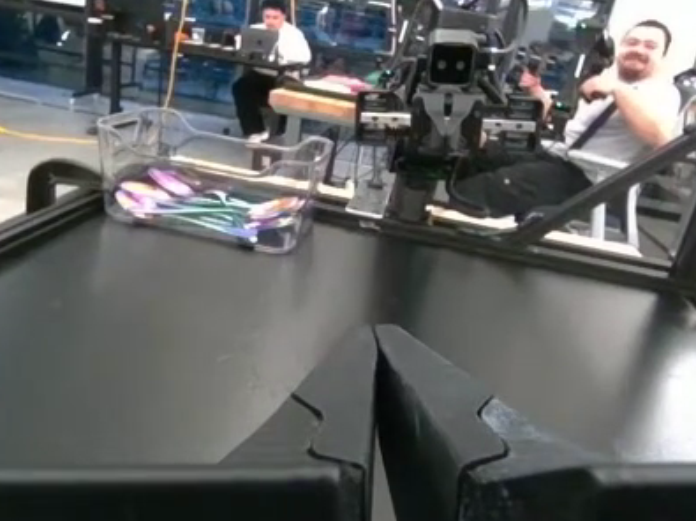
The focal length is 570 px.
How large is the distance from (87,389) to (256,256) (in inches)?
10.77

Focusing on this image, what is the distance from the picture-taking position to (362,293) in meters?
0.570

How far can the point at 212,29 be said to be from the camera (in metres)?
3.546

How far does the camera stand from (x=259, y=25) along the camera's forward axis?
3452mm

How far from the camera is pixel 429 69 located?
558 millimetres

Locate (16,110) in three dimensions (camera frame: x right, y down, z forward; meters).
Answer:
(-2.475, -1.123, 4.102)

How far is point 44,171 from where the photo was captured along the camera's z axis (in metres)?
0.654

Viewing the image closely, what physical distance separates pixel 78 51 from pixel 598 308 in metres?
4.578

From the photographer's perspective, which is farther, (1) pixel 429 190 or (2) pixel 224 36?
(2) pixel 224 36

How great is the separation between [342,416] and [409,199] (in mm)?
692

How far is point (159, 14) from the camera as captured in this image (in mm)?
3521

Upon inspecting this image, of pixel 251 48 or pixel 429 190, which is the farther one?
pixel 251 48

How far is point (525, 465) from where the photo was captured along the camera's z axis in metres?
0.057

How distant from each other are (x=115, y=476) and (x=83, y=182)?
69.2cm

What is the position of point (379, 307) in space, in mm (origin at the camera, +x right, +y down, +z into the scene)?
(29, 44, 547)

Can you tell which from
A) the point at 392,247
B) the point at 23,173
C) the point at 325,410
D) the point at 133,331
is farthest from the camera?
the point at 23,173

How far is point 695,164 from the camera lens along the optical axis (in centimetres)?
73.1

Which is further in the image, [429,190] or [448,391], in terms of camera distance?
[429,190]

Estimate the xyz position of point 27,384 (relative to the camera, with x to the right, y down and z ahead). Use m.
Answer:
(-0.205, 0.079, 0.353)

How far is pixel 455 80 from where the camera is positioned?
0.570 metres

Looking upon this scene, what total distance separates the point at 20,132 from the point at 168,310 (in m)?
3.899

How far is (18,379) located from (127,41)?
12.333 ft

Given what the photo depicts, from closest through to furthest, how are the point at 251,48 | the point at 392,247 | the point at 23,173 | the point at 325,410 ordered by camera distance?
1. the point at 325,410
2. the point at 392,247
3. the point at 23,173
4. the point at 251,48
